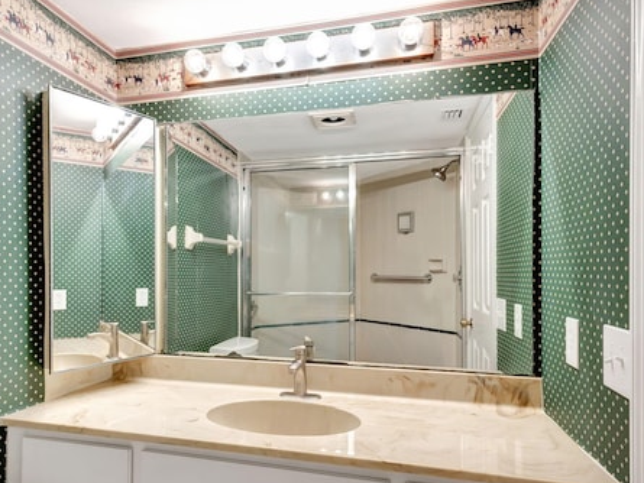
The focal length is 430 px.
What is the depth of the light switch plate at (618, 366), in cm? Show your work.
Opposite edges: (617, 326), (617, 393)
Actual span ≈ 14.2 cm
Apparent span = 393 - 326 = 67 px
Depth = focal length * actual span / apparent span = 430 * 14.2 / 67 = 91.1 cm
